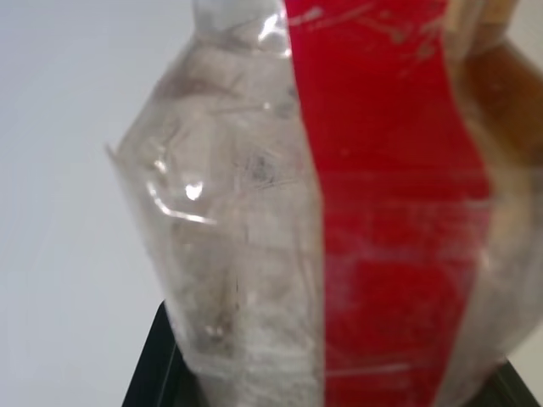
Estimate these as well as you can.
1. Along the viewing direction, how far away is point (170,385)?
6.2 centimetres
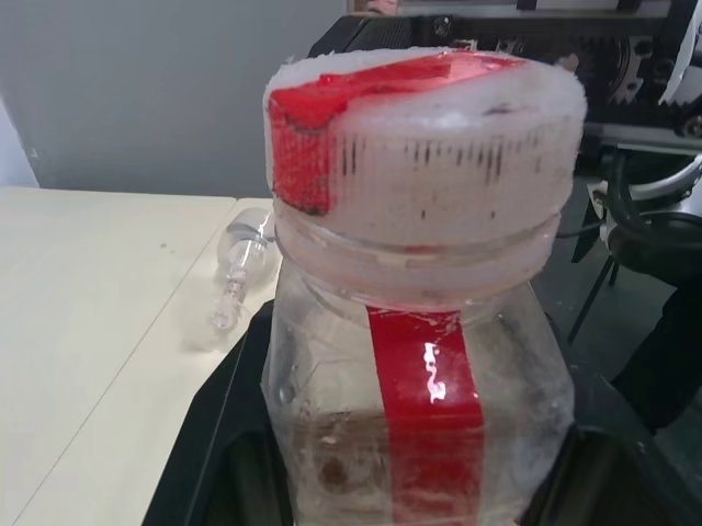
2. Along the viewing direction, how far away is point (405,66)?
6.7 centimetres
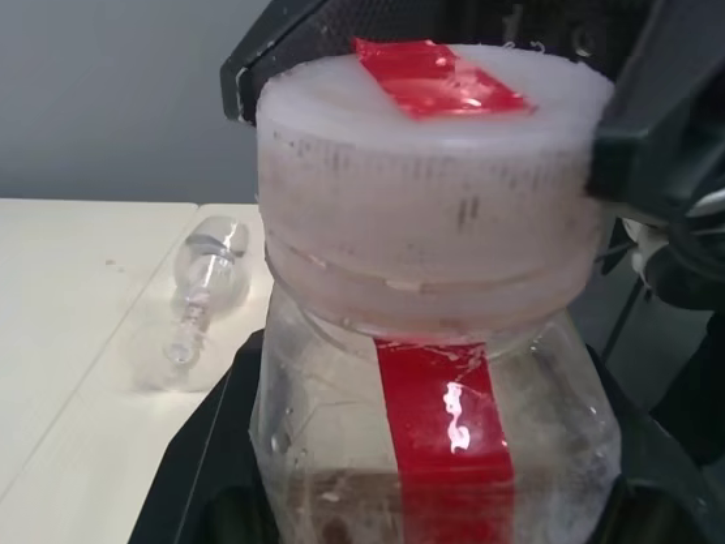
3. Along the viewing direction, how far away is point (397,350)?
6.1 centimetres
